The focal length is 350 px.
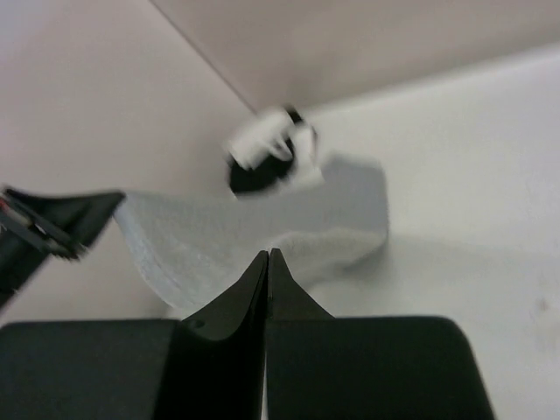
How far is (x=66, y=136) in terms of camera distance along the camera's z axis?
0.73m

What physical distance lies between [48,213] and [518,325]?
538mm

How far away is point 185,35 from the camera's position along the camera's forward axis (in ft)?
2.98

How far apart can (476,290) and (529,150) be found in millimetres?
214

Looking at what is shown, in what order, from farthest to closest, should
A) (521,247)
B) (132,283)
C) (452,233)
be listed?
(132,283) → (452,233) → (521,247)

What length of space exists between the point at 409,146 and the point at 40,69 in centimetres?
74.8

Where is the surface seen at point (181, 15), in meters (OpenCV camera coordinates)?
(-0.248, -0.491, 0.846)

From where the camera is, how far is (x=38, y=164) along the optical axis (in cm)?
69.5

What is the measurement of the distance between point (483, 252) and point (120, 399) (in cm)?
49.4

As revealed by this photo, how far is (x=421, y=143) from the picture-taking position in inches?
23.53

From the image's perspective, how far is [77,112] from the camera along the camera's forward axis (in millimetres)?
748

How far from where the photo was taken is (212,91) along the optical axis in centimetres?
100.7

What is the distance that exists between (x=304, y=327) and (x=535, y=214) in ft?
1.64

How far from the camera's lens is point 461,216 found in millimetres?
482

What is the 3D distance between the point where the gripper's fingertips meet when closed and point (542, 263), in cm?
39.2

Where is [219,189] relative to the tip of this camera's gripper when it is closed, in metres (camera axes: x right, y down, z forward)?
(-0.180, -0.089, 0.874)

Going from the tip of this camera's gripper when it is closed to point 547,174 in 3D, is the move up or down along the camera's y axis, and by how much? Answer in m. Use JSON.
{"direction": "up", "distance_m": 0.069}

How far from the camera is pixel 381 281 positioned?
51.0cm

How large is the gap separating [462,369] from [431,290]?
472 millimetres

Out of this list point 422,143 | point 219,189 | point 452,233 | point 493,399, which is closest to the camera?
point 493,399

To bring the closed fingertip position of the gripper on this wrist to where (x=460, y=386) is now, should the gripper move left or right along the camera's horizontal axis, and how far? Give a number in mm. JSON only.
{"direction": "right", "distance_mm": 21}

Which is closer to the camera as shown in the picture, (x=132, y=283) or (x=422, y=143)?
(x=422, y=143)

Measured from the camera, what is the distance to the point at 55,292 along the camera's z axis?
0.72 metres

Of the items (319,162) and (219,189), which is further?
(219,189)

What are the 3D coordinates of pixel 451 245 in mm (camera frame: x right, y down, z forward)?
(234, 44, 471)

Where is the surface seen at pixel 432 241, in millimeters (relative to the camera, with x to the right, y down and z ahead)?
(217, 40, 491)
